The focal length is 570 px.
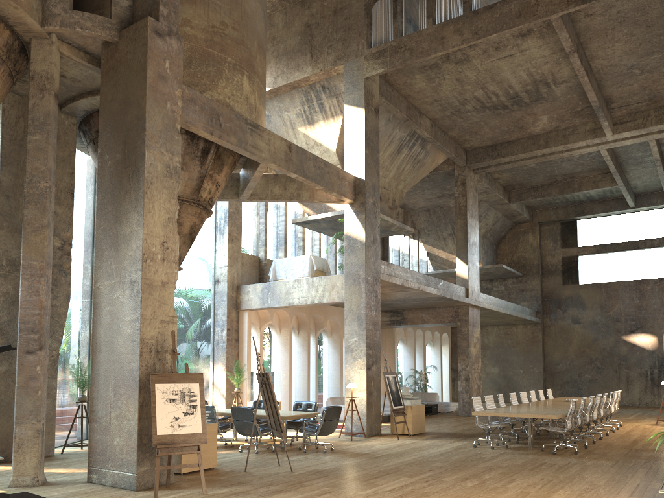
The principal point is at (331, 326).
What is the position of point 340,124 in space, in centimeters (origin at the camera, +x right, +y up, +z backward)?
(24, 559, -1579)

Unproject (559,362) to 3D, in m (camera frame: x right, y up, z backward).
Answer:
(10.80, -1.74, -27.01)

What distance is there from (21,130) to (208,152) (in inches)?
126

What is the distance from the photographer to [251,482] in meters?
7.99

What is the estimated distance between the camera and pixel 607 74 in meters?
15.0

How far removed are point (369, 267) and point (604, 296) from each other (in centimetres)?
1686

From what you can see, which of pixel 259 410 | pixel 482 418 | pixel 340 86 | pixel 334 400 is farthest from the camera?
pixel 334 400

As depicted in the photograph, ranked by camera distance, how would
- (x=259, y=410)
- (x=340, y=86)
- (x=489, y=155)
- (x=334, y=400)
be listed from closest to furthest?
(x=259, y=410) → (x=340, y=86) → (x=334, y=400) → (x=489, y=155)

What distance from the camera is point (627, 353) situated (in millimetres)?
25433

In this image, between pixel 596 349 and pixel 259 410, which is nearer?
pixel 259 410

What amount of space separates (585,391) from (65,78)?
24366mm

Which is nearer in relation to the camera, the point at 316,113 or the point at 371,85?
the point at 371,85

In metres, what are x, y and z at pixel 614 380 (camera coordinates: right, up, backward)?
(12.71, -2.44, -25.65)

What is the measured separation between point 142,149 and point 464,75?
1040 cm

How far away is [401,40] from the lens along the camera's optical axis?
13569 mm

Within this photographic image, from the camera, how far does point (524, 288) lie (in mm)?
27831

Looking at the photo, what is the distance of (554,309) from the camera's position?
1075 inches

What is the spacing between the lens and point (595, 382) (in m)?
26.1

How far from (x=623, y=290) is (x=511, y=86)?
546 inches

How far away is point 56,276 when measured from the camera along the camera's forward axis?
1032 cm

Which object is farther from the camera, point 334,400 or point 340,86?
point 334,400

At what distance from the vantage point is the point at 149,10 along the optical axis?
26.9 ft

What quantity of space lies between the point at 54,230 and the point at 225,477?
5613 mm
